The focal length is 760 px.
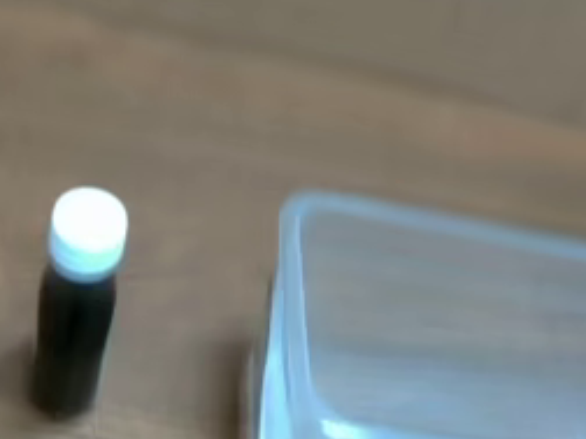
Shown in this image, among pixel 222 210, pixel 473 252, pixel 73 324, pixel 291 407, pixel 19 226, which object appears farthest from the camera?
pixel 222 210

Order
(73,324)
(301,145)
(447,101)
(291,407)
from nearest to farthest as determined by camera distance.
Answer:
(291,407)
(73,324)
(301,145)
(447,101)

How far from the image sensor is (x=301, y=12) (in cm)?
63.0

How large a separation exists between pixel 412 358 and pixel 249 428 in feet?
0.372

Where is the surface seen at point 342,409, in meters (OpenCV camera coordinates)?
(0.025, 0.099, 0.395)

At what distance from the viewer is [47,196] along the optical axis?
44.5 cm

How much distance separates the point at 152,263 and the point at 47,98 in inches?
6.50

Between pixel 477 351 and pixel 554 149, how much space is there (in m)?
0.277

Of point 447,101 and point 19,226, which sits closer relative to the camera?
point 19,226

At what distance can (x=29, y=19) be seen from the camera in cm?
58.3

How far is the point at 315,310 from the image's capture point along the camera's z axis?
1.345 feet

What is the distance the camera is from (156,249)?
440mm

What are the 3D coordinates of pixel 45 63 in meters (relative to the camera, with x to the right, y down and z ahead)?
(-0.184, -0.115, 0.544)

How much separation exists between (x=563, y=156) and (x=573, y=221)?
0.293 feet

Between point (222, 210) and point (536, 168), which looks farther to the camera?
point (536, 168)

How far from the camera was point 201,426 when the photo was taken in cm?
36.3

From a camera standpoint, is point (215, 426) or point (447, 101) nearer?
point (215, 426)

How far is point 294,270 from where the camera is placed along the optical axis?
0.321 metres

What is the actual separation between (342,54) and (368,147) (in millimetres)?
113

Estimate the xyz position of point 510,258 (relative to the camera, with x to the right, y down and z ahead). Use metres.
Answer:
(0.107, 0.020, 0.390)

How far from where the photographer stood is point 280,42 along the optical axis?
0.646m

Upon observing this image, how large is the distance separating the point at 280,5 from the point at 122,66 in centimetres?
14.3

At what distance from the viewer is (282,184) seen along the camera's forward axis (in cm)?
52.1
